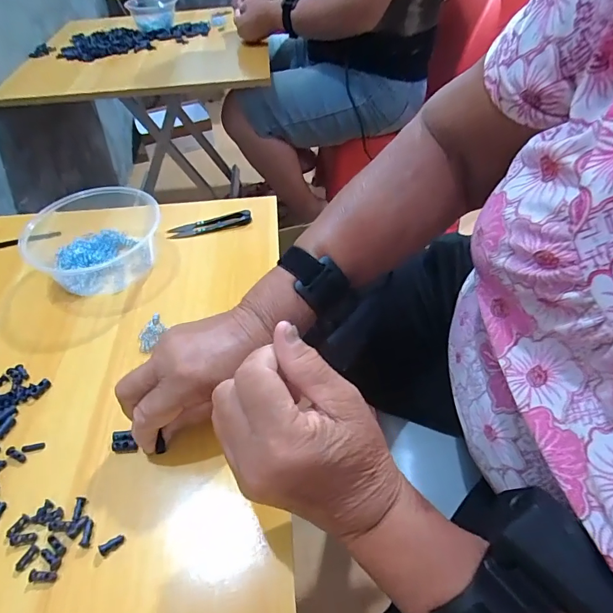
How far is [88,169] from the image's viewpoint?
4.409ft

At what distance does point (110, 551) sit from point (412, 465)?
297 mm

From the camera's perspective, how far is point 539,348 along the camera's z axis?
9.96 inches

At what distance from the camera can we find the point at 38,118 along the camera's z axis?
3.661 feet

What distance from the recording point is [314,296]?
320 mm

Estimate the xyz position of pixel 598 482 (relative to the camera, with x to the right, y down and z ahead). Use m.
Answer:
(0.137, 0.084, 0.205)

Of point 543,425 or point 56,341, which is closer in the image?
point 543,425

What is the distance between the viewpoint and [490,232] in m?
0.262

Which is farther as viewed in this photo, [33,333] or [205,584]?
[33,333]

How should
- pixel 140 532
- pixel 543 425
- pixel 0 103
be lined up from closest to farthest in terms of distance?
1. pixel 543 425
2. pixel 140 532
3. pixel 0 103

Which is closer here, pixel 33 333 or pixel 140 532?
pixel 140 532

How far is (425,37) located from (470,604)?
1099 millimetres

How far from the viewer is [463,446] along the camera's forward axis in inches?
17.44

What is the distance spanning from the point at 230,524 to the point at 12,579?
146 mm

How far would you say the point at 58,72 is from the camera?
0.912m

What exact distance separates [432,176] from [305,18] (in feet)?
2.389

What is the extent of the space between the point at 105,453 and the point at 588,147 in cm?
35.4

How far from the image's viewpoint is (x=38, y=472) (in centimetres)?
29.2

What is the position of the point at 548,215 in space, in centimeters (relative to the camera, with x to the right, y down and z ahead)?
(11.8, -4.4, 22.0)

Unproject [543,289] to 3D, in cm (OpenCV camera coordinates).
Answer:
(12.0, -0.8, 22.7)

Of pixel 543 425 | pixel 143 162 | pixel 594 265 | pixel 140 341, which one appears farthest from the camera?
pixel 143 162

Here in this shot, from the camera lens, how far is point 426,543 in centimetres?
21.6

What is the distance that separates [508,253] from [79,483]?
328 millimetres
